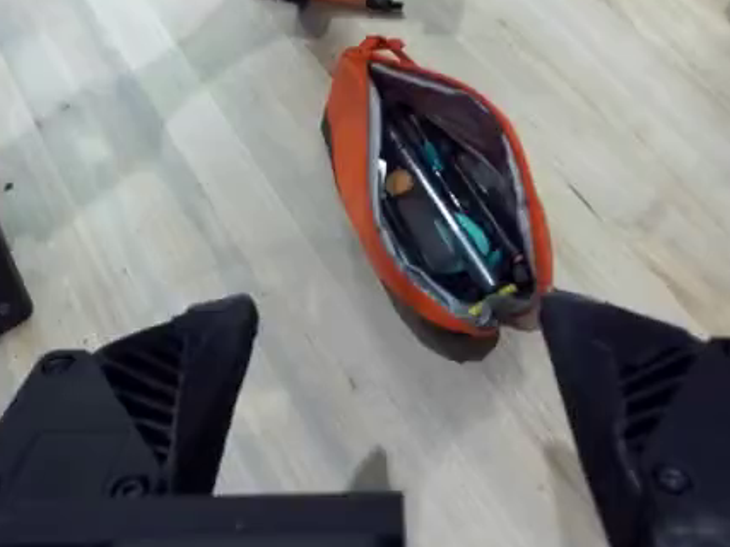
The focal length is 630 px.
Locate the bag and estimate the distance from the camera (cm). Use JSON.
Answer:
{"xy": [435, 195], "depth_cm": 41.7}

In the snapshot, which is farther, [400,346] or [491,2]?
[491,2]

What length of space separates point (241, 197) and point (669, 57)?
35.4 centimetres

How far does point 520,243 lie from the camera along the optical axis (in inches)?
15.28

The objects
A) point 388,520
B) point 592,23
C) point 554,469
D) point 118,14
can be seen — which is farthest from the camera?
point 118,14

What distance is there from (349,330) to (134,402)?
303 mm

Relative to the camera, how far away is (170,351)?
0.154 metres

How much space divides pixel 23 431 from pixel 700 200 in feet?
1.448

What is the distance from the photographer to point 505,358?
0.411 m

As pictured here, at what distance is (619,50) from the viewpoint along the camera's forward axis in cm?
49.0

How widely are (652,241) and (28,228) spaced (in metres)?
0.471

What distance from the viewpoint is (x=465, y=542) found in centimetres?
37.3

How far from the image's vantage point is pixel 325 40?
0.535 meters

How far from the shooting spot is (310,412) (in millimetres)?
416

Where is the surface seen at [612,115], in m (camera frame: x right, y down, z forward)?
(0.190, -0.121, 0.469)

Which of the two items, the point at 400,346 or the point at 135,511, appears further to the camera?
the point at 400,346

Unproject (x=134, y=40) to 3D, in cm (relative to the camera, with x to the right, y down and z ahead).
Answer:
(-20.5, -20.9, 56.4)

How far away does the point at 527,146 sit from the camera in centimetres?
46.8
